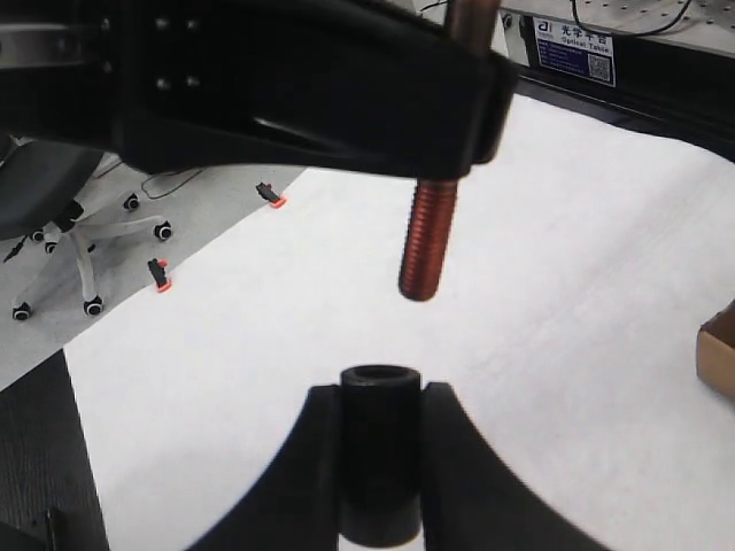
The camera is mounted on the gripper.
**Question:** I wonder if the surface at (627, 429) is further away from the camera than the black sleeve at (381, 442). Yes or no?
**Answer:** yes

